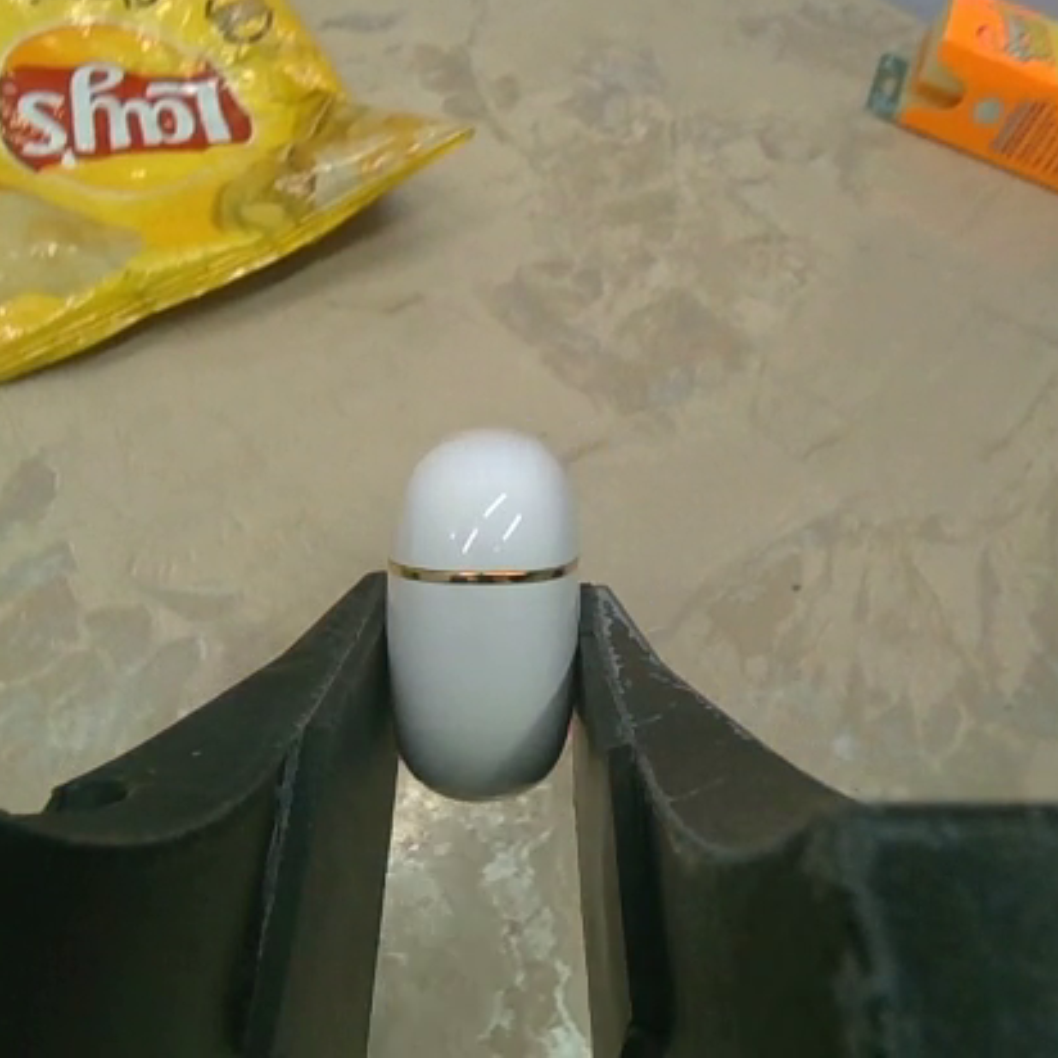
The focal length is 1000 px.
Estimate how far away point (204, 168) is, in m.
0.336
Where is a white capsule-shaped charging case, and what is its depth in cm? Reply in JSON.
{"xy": [484, 594], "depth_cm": 11.2}
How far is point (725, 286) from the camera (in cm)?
37.7
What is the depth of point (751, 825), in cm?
6.8
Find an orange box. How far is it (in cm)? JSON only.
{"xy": [1028, 96], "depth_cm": 45.4}
